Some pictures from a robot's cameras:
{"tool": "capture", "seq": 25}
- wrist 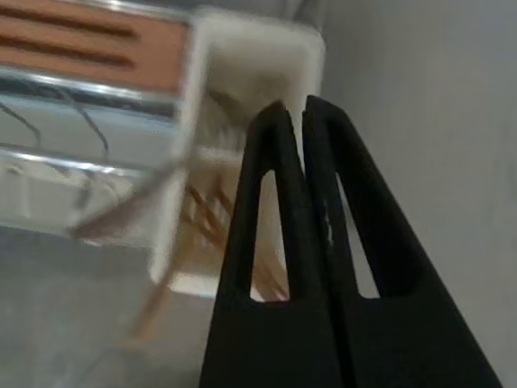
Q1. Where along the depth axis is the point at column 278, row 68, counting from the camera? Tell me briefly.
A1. Roughly 0.374 m from the viewpoint.

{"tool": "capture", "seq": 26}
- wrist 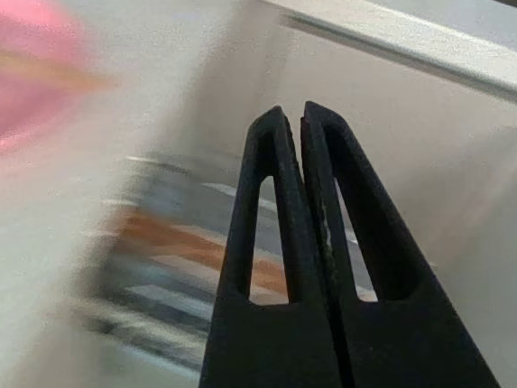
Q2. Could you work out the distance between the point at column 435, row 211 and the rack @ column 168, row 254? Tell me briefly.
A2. 0.398 m or so.

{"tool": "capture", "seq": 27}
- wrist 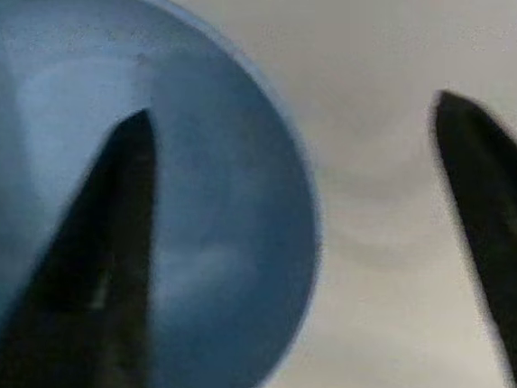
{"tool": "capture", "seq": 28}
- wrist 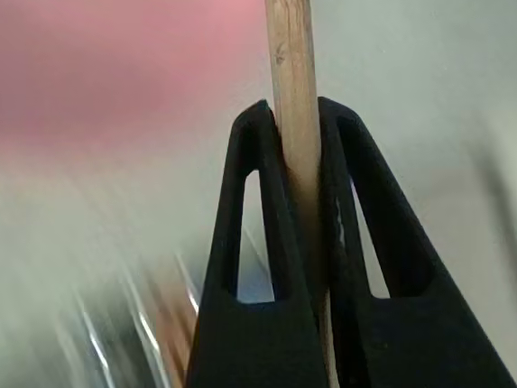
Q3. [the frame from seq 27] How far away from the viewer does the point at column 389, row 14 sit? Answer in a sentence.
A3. It's roughly 0.241 m from the lens.

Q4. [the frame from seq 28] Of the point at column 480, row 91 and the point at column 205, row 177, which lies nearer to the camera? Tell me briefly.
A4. Looks like the point at column 205, row 177.

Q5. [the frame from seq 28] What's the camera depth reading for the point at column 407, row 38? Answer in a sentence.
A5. The depth is 0.345 m.

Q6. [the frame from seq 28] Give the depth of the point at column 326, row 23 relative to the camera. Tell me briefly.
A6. Roughly 0.307 m from the viewpoint.

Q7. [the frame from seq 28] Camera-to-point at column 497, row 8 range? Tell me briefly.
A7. 0.404 m or so.

